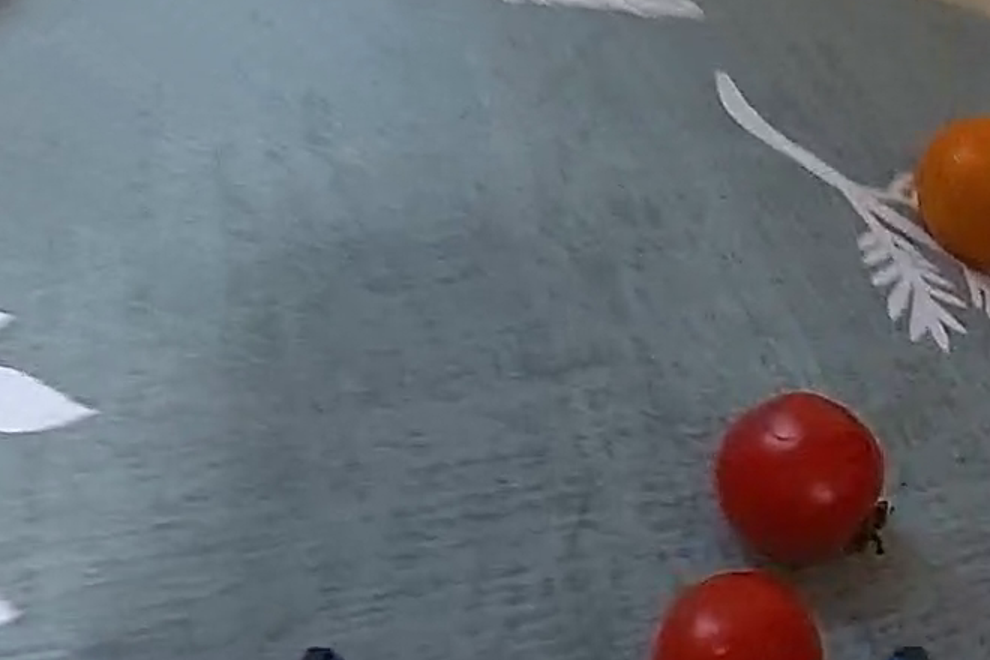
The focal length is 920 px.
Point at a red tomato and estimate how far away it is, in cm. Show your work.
Pixel: (797, 458)
Opposite edges: (781, 395), (821, 560)
Size in the image = √((821 − 781)² + (560 − 395)²) = 170 px
Real size ≈ 2.9 cm
Depth = focal length × real size / size in the image = 920 × 2.9 / 170 = 15.7 cm
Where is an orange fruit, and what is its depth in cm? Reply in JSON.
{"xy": [989, 174], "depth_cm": 20.3}
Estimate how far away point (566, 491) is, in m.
0.17
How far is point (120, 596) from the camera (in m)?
0.15
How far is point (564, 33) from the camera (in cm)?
26.8
